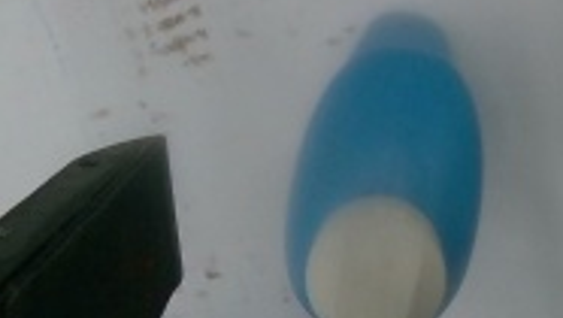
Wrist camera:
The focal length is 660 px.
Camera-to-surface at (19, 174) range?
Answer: roughly 37.6 cm
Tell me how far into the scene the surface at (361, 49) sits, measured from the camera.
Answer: roughly 32.5 cm
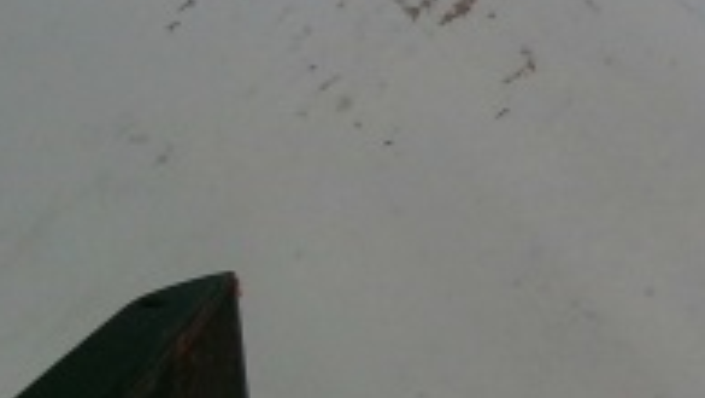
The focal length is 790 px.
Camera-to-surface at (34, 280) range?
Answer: roughly 28.6 cm
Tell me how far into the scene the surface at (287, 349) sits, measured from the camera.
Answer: roughly 25.5 cm
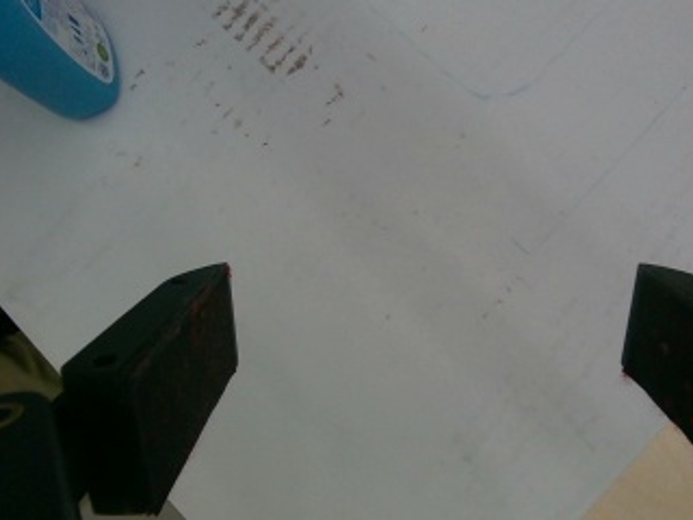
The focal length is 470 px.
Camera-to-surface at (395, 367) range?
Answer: roughly 26.3 cm
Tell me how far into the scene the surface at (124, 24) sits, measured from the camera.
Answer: roughly 31.8 cm
